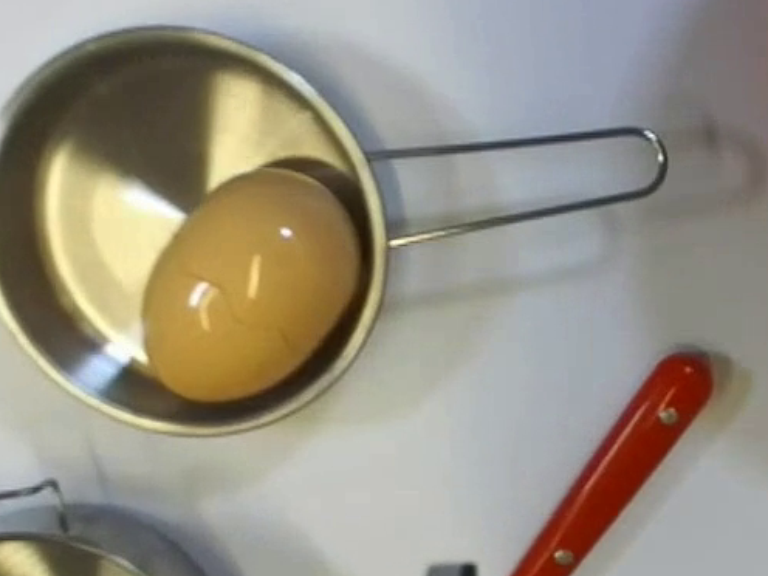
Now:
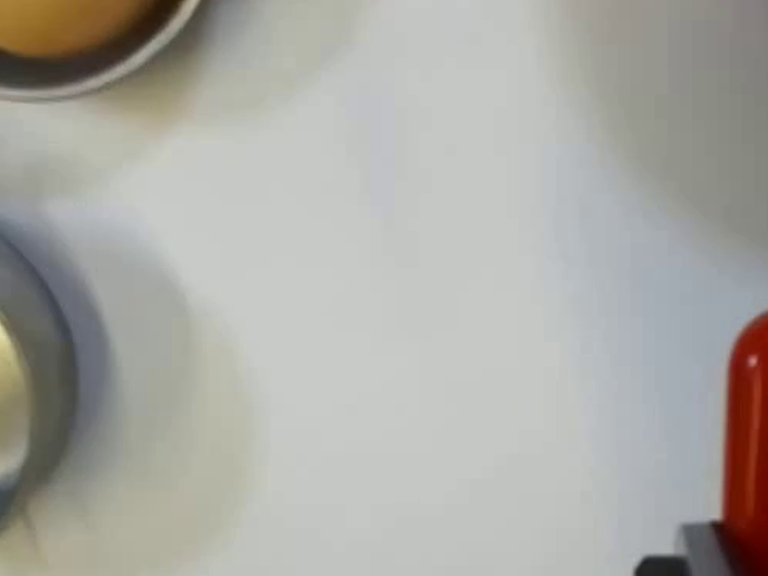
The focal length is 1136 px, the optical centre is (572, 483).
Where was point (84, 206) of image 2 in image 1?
[236, 502]
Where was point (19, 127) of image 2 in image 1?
[179, 443]
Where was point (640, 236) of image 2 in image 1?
[727, 488]
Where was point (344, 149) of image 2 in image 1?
[469, 439]
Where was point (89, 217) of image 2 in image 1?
[241, 512]
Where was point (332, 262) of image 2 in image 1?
[460, 532]
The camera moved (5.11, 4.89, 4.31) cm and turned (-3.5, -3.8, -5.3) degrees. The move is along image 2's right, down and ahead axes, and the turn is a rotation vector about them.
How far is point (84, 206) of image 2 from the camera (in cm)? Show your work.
Match in image 1: (236, 502)
Lens distortion: small
Without the rotation = (236, 502) rotated by (3.5, 3.8, 5.3) degrees = (319, 406)
Shift in x = 319 − 84 = 235 px
Pixels from centre = 319 − 572 = -253 px
Depth = (focal length × move right − pixels from centre × move ahead) / shift = (1136 × 5.11 − (-253) × 4.31) / 235 = (5804.96 − (-1090.43)) / 235 = 6895.39 / 235 = 29.3 cm
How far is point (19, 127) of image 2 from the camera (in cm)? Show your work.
Match in image 1: (179, 443)
Lens distortion: small
Without the rotation = (179, 443) rotated by (3.5, 3.8, 5.3) degrees = (268, 343)
Shift in x = 268 − 19 = 249 px
Pixels from centre = 268 − 572 = -304 px
Depth = (focal length × move right − pixels from centre × move ahead) / shift = (1136 × 5.11 − (-304) × 4.31) / 249 = (5804.96 − (-1310.24)) / 249 = 7115.2 / 249 = 28.6 cm
